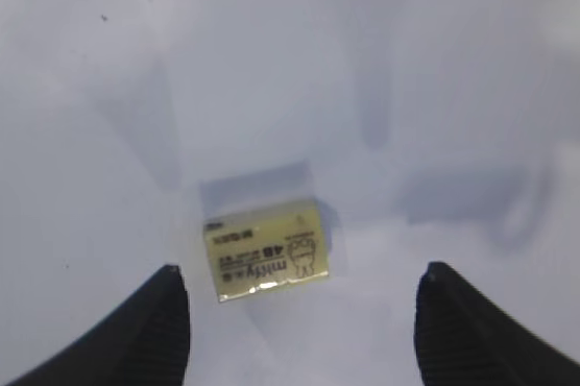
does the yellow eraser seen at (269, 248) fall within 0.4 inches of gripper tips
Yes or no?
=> No
